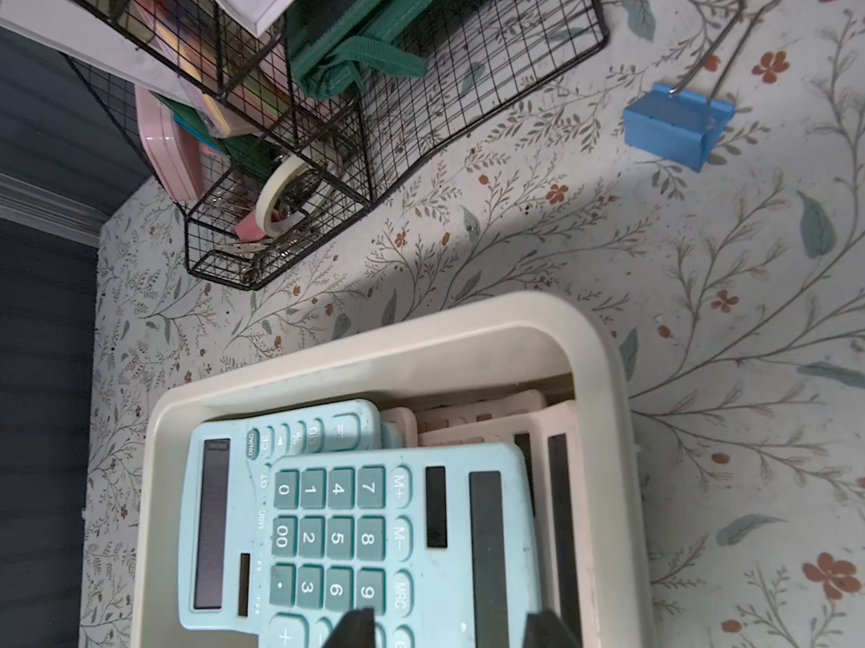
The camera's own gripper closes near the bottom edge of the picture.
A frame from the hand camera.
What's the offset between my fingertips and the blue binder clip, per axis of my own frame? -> 0.123 m right, 0.095 m up, 0.223 m forward.
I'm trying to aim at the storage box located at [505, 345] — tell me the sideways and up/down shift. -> 0.018 m right, 0.023 m up.
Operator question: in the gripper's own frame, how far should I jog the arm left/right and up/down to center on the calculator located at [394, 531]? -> 0.028 m left, 0.061 m down.
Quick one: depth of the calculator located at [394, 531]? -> 0.203 m.
